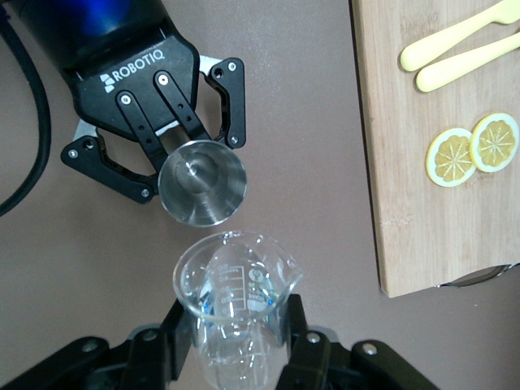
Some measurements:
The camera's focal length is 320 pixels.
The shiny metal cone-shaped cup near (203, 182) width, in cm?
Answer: 3.8 cm.
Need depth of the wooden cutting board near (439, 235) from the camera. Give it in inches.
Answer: 13.3 in.
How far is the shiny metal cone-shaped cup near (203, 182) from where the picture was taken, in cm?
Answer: 14.8 cm.
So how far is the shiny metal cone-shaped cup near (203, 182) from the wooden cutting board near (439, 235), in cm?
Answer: 29.4 cm.
